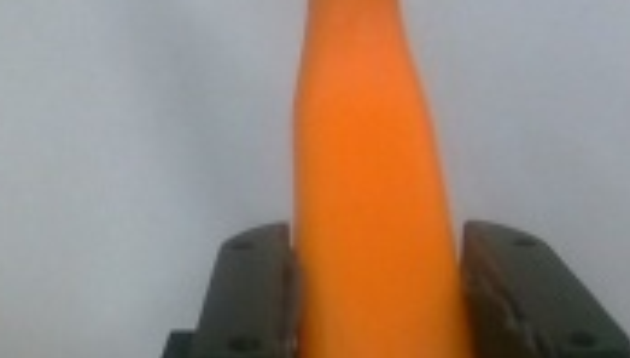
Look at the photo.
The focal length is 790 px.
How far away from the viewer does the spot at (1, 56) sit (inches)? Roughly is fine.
Roughly 8in.
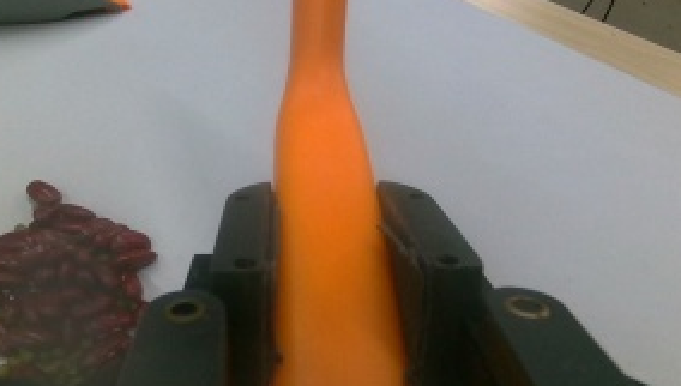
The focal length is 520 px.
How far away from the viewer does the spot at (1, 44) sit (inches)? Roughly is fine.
Roughly 10in.
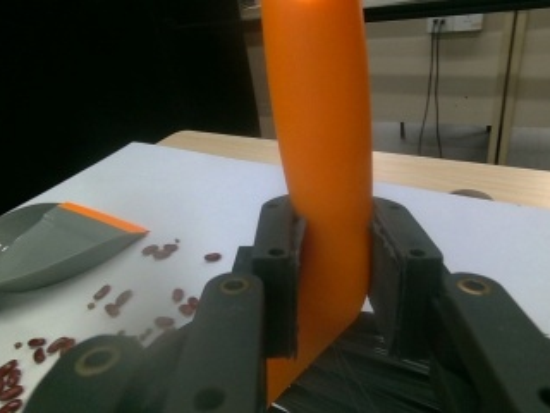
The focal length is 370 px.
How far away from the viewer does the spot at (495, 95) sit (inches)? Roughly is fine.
Roughly 49in.
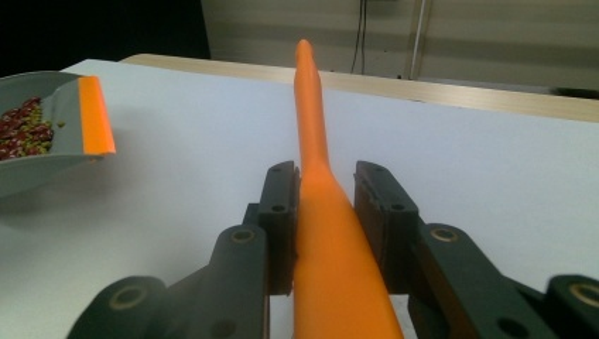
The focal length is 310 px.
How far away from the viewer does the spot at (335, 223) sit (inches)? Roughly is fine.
Roughly 4in.
